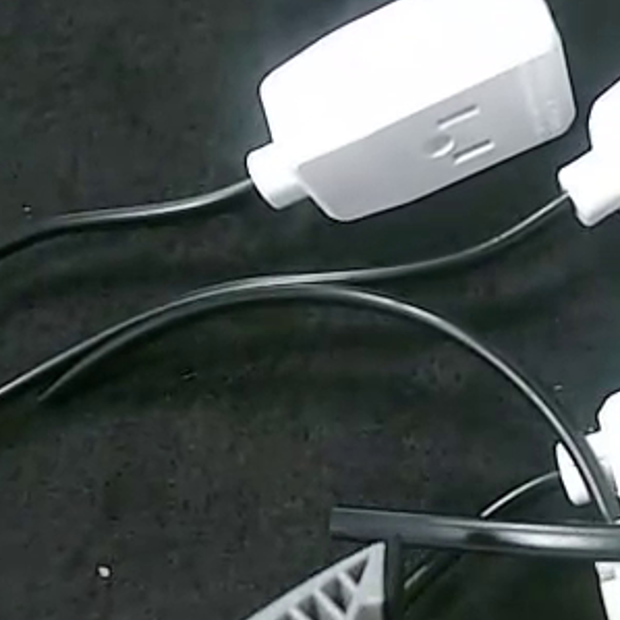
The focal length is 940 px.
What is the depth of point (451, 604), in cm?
15.4
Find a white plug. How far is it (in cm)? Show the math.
Pixel: (446, 81)
Edges: (273, 134), (546, 8)
Size in pixels = √((546 − 273)² + (134 − 8)²) = 301 px
Actual size ≈ 4.6 cm
Depth = focal length × actual size / size in pixels = 940 × 4.6 / 301 = 14.4 cm
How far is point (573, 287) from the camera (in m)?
0.16
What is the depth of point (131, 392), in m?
0.18
